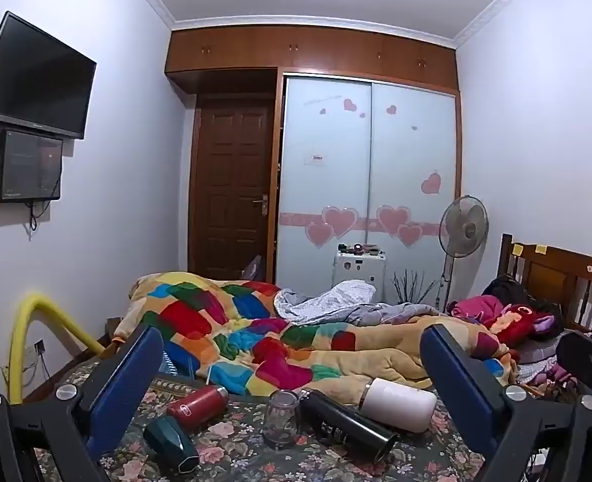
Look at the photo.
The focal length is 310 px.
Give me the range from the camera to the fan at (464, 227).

approx. 183.5 cm

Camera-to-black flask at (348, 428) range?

approx. 44.1 cm

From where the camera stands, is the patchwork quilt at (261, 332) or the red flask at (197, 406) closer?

the red flask

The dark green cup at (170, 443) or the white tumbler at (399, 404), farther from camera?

the white tumbler

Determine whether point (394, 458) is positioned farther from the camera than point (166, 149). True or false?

false

